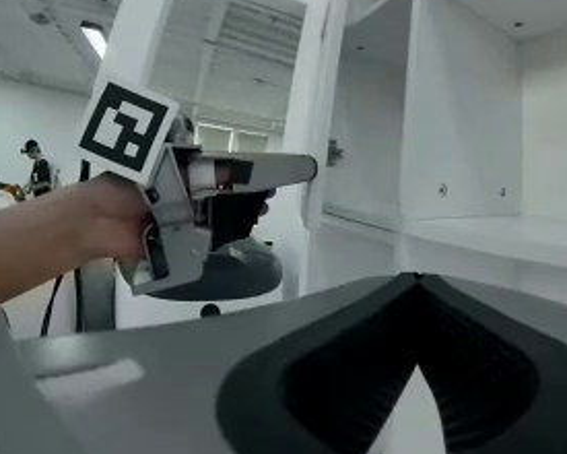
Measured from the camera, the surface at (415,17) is 288 mm away.
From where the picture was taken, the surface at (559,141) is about 309 mm away.
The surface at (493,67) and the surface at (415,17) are 156 mm apart.
